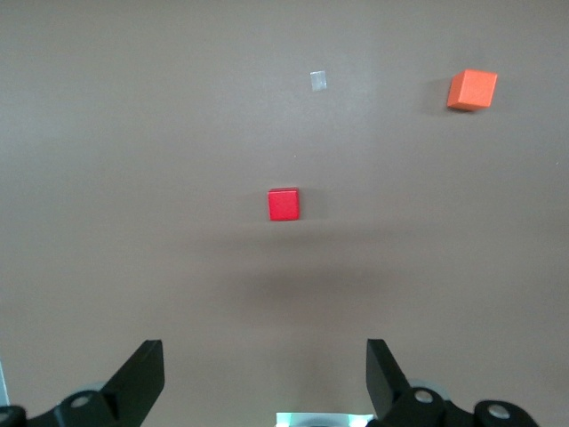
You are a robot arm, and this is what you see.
How far away from the viewer does the point at column 104, row 187 sit?
Answer:
25.2 in.
i need the depth for the point at column 439, row 255
Answer:
24.5 in.
ok so the point at column 450, row 67 and the point at column 49, row 222, which one is further away from the camera in this shot
Answer:
The point at column 49, row 222.
